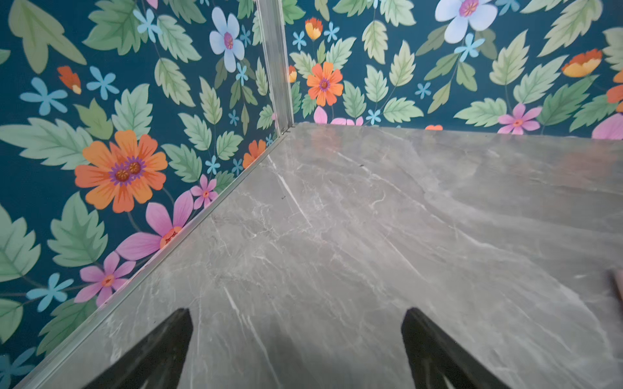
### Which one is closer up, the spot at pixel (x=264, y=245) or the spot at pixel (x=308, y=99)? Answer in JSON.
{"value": "spot at pixel (x=264, y=245)"}

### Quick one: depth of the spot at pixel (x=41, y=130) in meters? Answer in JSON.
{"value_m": 0.208}

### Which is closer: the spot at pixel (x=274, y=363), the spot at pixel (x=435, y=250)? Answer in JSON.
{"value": "spot at pixel (x=274, y=363)"}

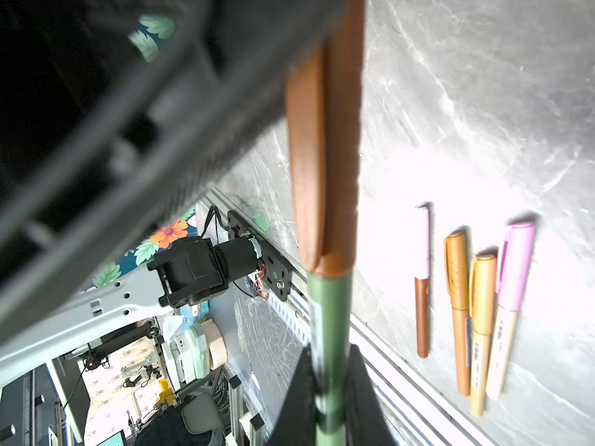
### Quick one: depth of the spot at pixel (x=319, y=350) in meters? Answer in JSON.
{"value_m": 0.068}

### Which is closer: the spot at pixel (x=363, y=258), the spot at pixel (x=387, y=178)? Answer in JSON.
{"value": "spot at pixel (x=387, y=178)"}

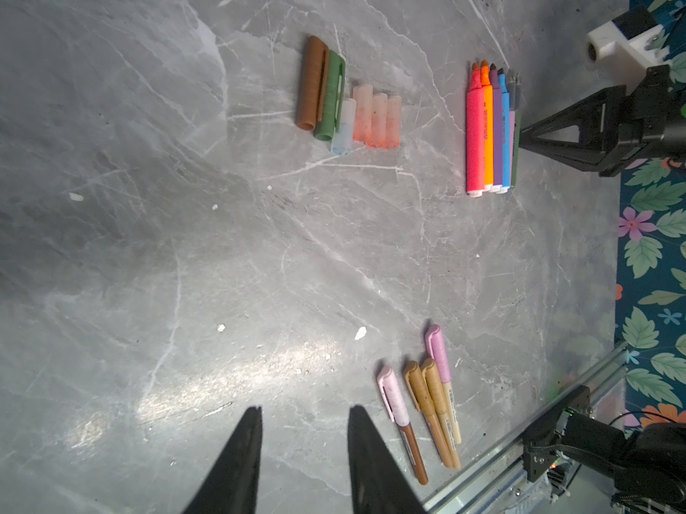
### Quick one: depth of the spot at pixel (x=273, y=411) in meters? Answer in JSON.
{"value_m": 0.208}

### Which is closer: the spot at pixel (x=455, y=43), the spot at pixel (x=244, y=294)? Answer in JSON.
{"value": "spot at pixel (x=244, y=294)"}

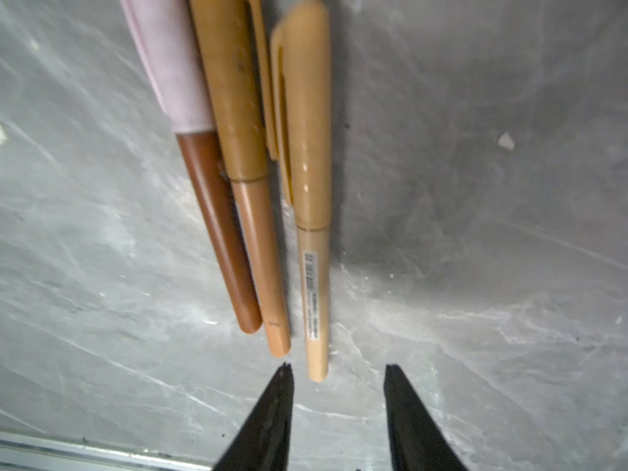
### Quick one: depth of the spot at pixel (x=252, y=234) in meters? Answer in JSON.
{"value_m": 0.096}

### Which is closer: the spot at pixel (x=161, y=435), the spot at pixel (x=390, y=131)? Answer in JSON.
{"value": "spot at pixel (x=390, y=131)"}

